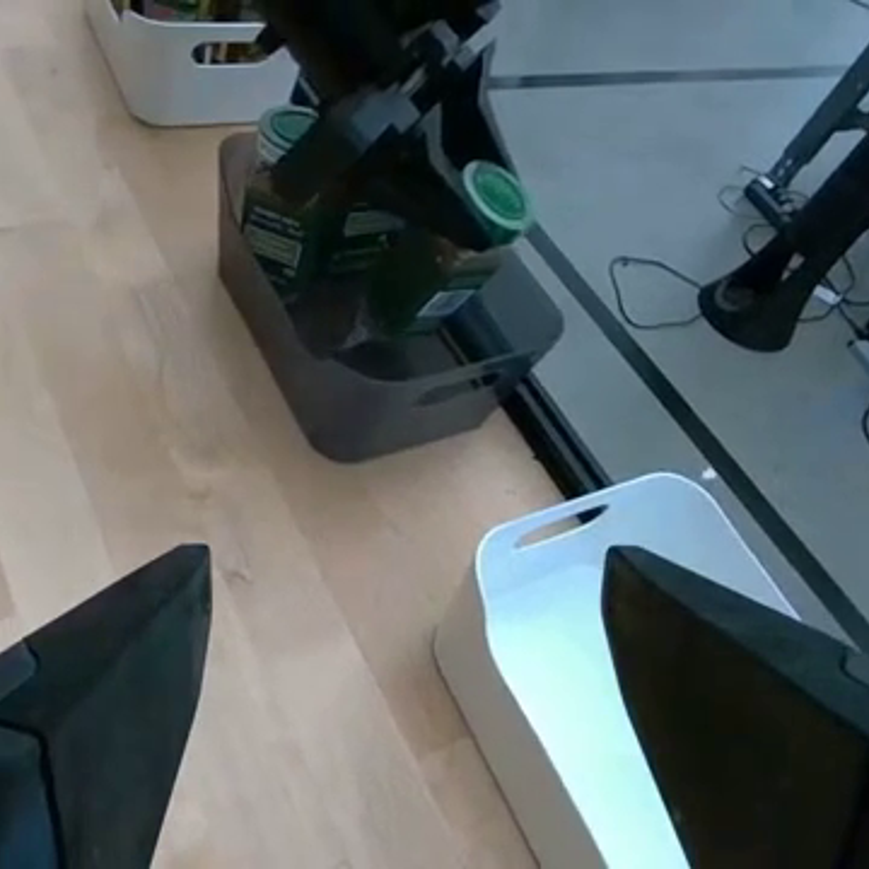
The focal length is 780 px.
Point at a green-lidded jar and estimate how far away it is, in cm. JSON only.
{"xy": [433, 276], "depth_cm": 41.5}
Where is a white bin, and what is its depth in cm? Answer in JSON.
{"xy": [179, 92], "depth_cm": 55.1}
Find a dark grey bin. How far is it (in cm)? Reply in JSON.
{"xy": [380, 397], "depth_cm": 39.2}
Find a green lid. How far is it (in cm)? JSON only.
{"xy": [491, 184], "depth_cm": 39.1}
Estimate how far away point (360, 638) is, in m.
0.377
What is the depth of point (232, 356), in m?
0.462
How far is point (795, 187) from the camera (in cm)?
249.9
